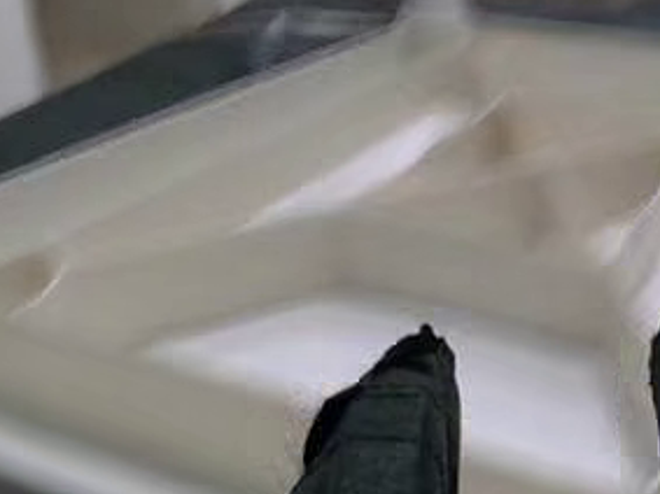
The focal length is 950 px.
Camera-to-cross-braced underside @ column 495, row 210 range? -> 31.3 centimeters.
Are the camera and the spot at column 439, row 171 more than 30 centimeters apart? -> Yes.
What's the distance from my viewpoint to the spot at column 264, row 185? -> 38.5 centimeters.
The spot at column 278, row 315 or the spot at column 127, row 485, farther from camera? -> The spot at column 278, row 315.
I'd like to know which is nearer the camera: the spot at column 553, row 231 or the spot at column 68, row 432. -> The spot at column 68, row 432.
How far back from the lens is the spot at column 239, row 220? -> 36.1 centimeters.
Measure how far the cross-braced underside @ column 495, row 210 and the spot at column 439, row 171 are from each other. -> 8.6 centimeters.
